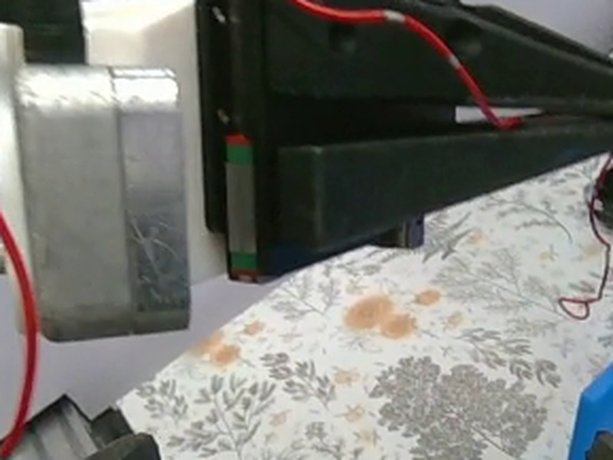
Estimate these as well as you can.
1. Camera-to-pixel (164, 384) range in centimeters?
77.9
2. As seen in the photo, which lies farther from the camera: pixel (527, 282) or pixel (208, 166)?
pixel (527, 282)
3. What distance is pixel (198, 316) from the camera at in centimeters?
86.3
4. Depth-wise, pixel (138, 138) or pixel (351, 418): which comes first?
pixel (138, 138)
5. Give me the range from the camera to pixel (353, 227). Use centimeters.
17.9
